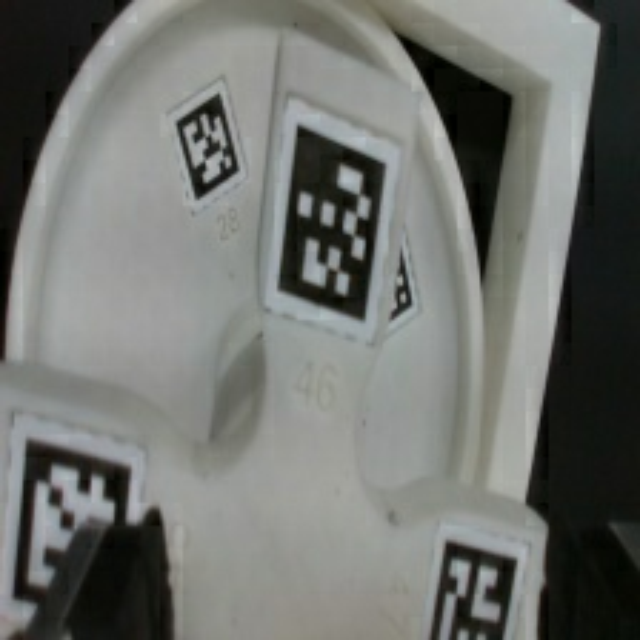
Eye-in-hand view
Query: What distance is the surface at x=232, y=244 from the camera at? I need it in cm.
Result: about 19.4 cm
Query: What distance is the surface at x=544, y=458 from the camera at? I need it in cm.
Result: about 23.7 cm
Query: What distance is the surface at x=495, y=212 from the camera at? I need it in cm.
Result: about 21.7 cm
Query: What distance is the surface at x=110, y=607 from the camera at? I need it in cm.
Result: about 6.5 cm
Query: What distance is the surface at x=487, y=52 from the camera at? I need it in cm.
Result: about 18.9 cm
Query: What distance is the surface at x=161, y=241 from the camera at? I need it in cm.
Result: about 18.8 cm
